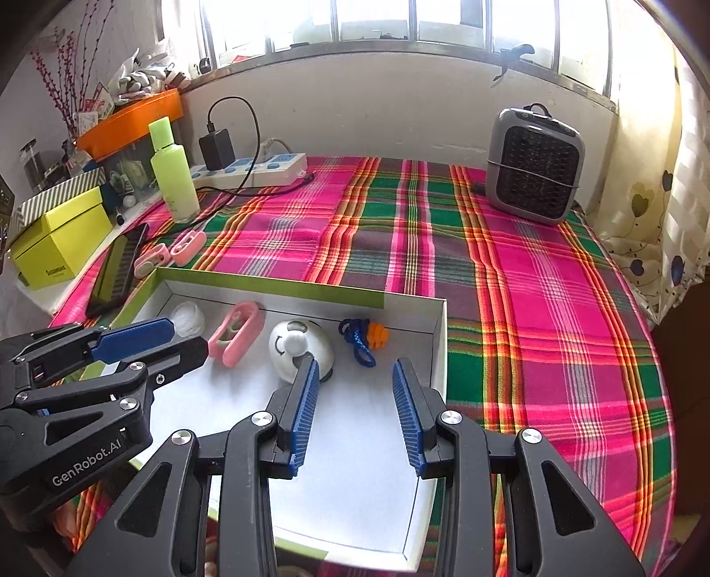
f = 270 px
(1) Can you tell how far the spot at (337, 120) is from the camera?
A. 0.746 m B. 1.247 m C. 0.447 m D. 0.267 m
Solution: C
(2) Can you tell how far the spot at (287, 266) is from the camera?
A. 0.237 m B. 0.444 m C. 0.127 m D. 0.068 m
Solution: A
(3) Can you tell how far the spot at (435, 372) is from the camera?
A. 0.301 m B. 0.149 m
Solution: B
(4) Can you tell how far the spot at (170, 291) is from the camera?
A. 0.467 m B. 0.996 m C. 0.219 m D. 2.124 m
Solution: C
(5) Can you tell how far the spot at (450, 95) is from the camera?
A. 0.364 m B. 0.601 m
Solution: A
